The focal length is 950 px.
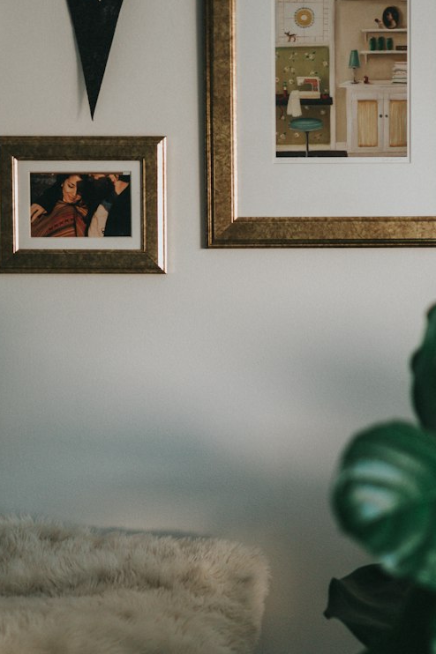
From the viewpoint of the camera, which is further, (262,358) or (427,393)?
(262,358)

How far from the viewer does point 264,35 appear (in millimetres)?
1604

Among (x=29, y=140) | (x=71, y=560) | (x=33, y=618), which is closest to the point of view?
(x=33, y=618)

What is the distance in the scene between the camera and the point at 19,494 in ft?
5.25

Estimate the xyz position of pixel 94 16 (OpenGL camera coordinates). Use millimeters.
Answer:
(-198, 502, -1617)

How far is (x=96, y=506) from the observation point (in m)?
1.59

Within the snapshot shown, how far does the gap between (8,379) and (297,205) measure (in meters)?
0.56

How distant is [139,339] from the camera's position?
1596mm

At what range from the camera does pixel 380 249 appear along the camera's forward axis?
1.58 meters

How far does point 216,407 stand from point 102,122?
51cm

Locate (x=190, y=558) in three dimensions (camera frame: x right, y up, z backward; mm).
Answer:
(-42, -346, -1391)

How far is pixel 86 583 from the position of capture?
1325 millimetres

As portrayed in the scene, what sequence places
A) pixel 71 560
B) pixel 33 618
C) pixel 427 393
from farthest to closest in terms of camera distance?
pixel 71 560 > pixel 33 618 > pixel 427 393

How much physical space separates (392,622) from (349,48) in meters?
0.95

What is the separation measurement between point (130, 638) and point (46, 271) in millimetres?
683

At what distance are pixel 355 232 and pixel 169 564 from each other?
62 cm

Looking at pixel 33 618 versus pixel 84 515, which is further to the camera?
pixel 84 515

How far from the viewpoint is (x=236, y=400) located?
158 centimetres

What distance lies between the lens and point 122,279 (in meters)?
1.60

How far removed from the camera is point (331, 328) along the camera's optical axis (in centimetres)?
158

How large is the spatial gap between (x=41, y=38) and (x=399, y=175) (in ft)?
2.07

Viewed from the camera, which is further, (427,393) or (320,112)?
(320,112)

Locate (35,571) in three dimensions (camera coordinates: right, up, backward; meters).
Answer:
(-0.26, -0.35, -1.34)
